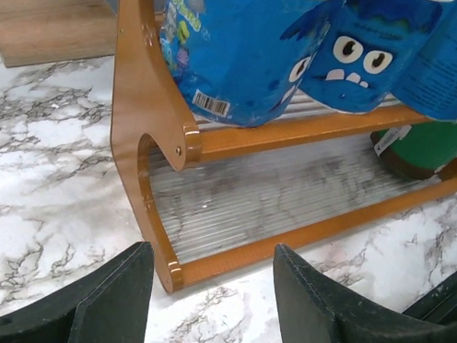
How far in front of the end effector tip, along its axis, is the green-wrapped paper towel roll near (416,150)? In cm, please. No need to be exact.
28 centimeters
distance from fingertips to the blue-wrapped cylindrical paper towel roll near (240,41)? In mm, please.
129 millimeters
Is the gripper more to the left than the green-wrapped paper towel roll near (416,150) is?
yep
